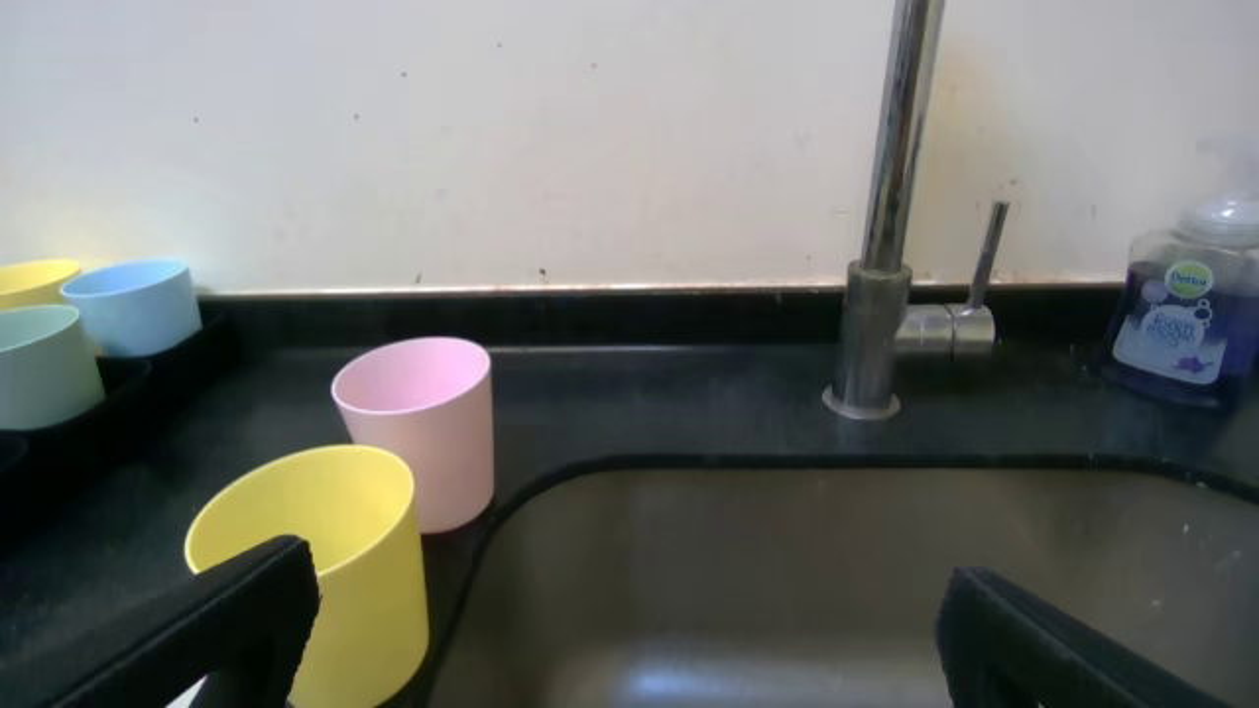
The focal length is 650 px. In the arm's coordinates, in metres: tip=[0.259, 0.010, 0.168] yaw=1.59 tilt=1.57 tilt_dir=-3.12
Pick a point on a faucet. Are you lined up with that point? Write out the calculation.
Faucet: pixel (896, 197)
Spot straight below the gripper: below the picture
Gap right in the picture ≈ 0.141 m
Gap up in the picture ≈ 0.288 m
Picture right, in the arm's axes = (cos(yaw), sin(yaw)) = (cos(1.59), sin(1.59)) = (-0.019, 1.000)
Picture up, in the arm's axes = (-sin(yaw), cos(yaw)) = (-1.000, -0.019)
Move = gap right × picture right + gap up × picture up = 0.141 × (-0.019, 1.000) + 0.288 × (-1.000, -0.019) = (-0.291, 0.136) m
New position = tip + move = (0.259, 0.010) + (-0.291, 0.136) = (-0.032, 0.146) m
Distance to move = √((-0.291)² + 0.136²) = 0.321 m
Lined up (within 0.02 m)? 0.321 ≥ 0.02, so no
